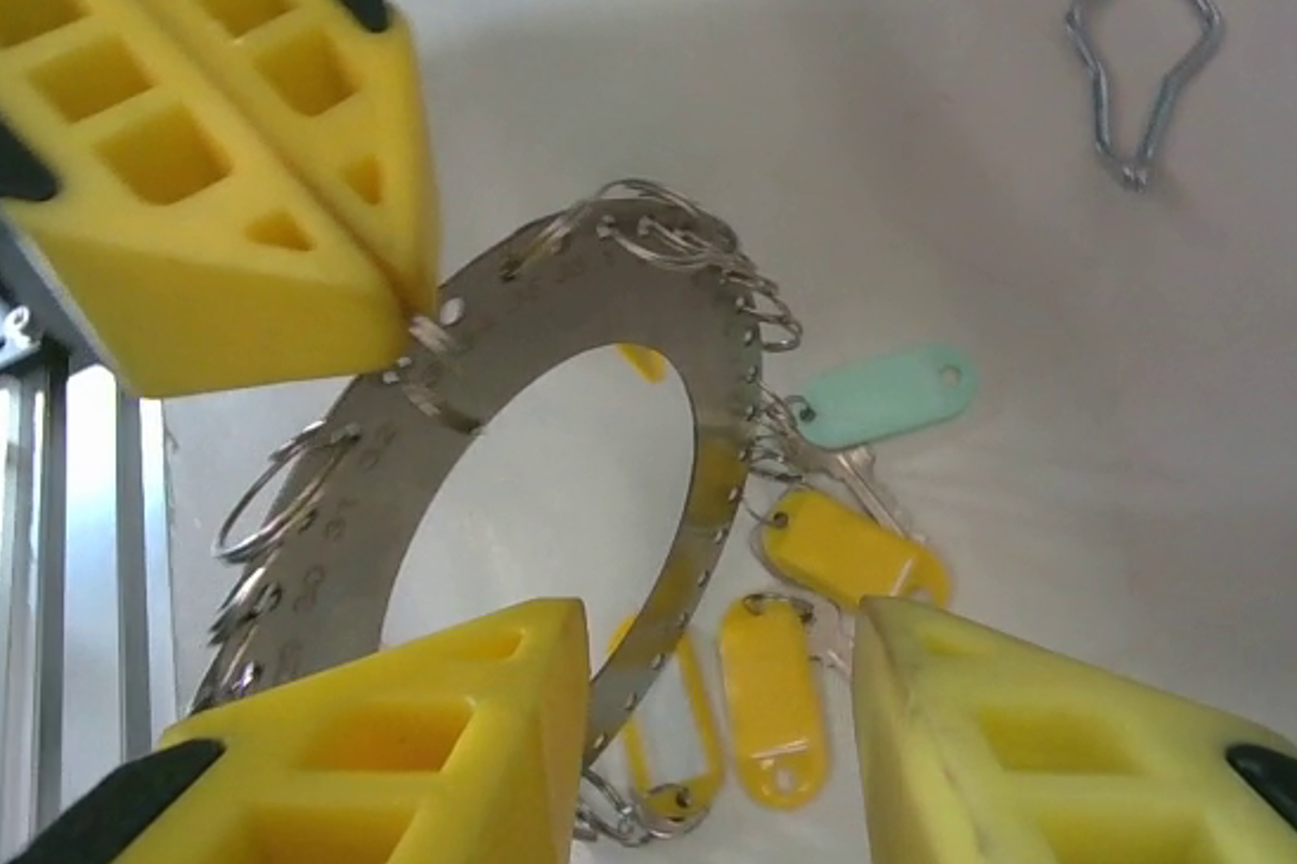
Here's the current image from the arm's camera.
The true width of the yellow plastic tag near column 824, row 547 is 21 mm.
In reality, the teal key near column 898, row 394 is 22 mm wide.
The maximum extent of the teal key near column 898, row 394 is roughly 49 mm.
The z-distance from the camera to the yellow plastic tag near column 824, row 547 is 232 mm.
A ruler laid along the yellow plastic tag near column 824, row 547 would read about 45 mm.
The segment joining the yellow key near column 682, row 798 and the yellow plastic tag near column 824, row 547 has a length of 68 mm.
